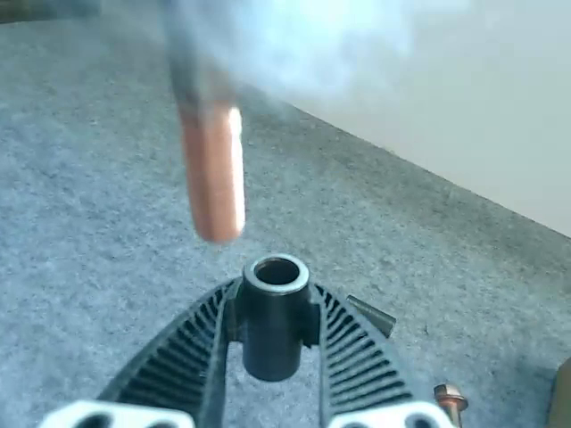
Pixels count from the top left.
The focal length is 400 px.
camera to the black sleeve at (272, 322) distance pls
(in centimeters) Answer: 11.0 centimeters from the camera.
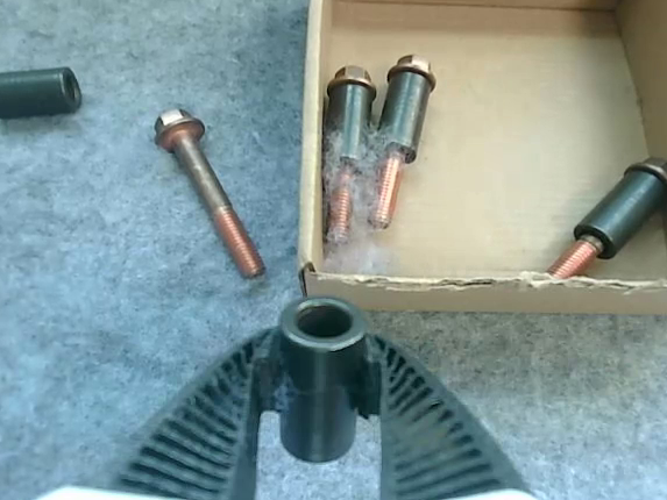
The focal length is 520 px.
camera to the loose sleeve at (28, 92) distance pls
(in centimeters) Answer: 21.4 centimeters from the camera.
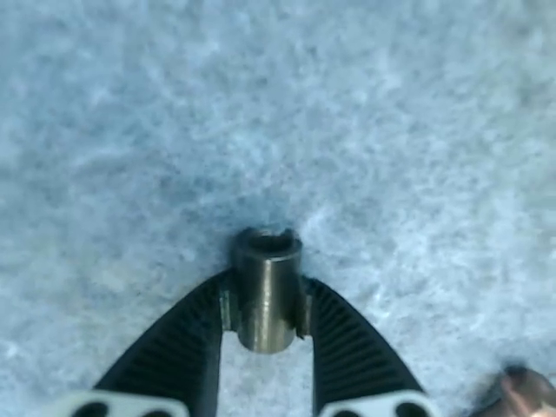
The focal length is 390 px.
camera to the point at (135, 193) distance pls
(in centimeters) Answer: 10.6 centimeters from the camera.
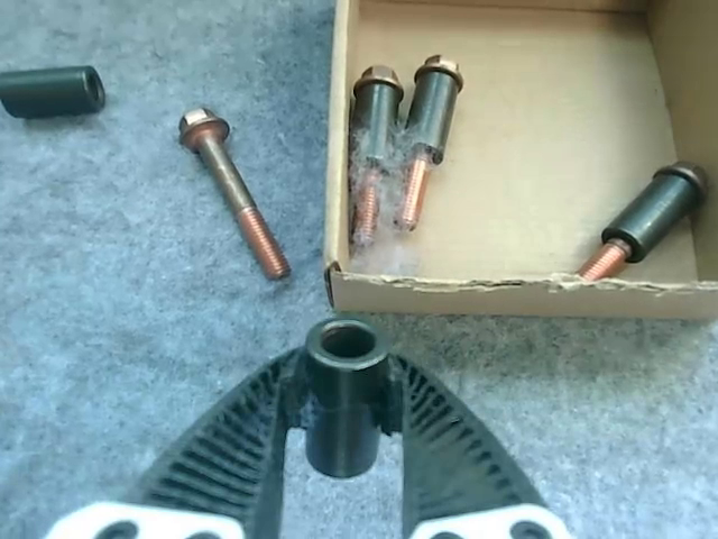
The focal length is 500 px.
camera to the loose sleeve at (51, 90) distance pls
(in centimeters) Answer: 20.0 centimeters from the camera.
